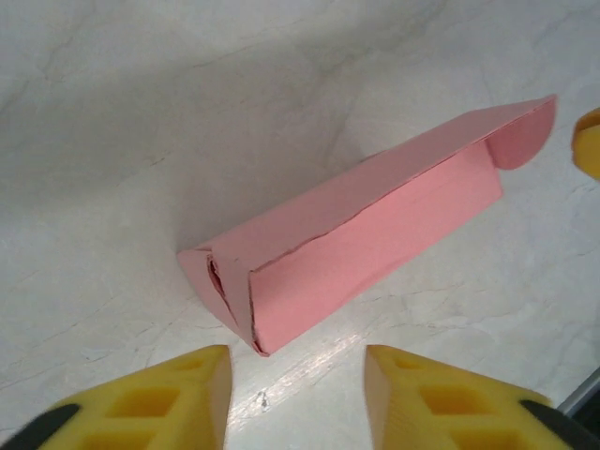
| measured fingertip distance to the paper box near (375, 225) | 78 mm |
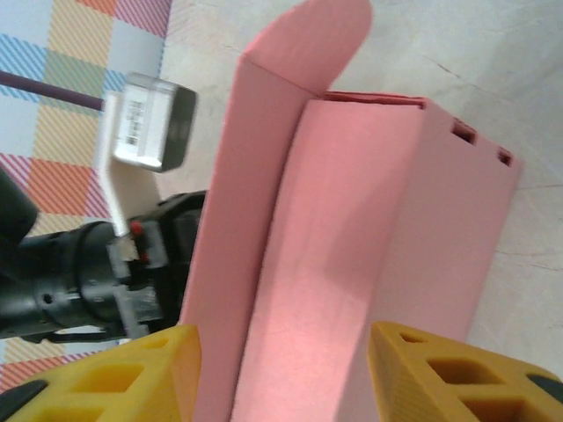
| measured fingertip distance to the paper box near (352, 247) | 35 mm |
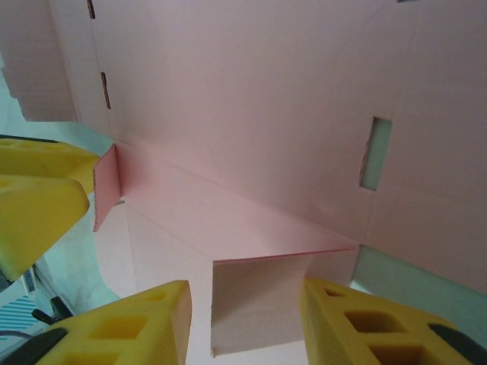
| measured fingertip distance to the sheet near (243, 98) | 66 mm |
